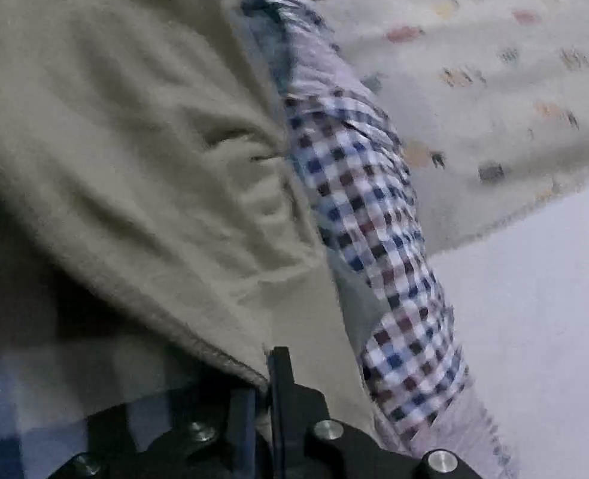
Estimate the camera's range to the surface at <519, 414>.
36.6in
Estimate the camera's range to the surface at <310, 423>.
3.3in
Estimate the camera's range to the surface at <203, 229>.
7.3in
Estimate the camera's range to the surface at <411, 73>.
45.0in
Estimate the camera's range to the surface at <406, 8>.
47.2in
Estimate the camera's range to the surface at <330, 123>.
26.1in
